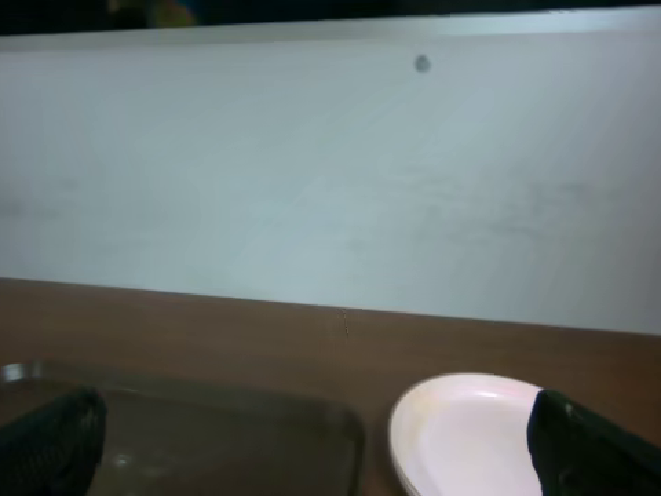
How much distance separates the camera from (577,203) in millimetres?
556

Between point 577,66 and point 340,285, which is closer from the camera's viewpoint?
point 577,66

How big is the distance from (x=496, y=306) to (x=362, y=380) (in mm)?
240

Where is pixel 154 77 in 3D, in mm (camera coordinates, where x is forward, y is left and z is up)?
(610, 245, 237)

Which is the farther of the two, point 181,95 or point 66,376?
point 181,95

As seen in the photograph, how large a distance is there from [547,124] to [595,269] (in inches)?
7.67

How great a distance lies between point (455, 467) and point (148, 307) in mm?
482

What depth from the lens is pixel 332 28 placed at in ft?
1.80

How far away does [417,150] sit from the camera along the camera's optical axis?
574 mm

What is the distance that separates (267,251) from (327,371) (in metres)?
0.22

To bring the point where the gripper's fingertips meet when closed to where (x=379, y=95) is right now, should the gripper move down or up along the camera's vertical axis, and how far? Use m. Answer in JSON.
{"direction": "up", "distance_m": 0.225}

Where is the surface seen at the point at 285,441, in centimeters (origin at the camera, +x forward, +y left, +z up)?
(39.7, 4.0, -17.3)

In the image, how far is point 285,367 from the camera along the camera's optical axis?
51.1 centimetres

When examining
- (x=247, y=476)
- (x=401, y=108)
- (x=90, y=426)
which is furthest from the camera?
(x=401, y=108)

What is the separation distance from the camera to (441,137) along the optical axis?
0.56 meters

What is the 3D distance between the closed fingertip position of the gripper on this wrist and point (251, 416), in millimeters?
365

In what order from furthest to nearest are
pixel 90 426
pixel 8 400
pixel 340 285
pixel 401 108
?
pixel 340 285
pixel 401 108
pixel 8 400
pixel 90 426

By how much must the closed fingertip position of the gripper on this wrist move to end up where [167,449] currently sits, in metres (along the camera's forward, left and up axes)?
(0.289, 0.139, -0.142)

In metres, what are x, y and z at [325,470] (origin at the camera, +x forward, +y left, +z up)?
(0.367, 0.004, -0.183)

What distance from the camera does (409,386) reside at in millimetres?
479

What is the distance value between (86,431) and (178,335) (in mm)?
522

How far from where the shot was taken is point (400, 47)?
0.54 m

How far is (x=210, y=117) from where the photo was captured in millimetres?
613

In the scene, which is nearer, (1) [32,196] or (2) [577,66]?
(2) [577,66]

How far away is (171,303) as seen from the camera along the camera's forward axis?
0.67 m

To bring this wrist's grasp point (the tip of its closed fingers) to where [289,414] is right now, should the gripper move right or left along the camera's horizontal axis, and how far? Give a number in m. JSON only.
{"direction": "left", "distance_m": 0.036}

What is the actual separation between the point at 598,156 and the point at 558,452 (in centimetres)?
54.7
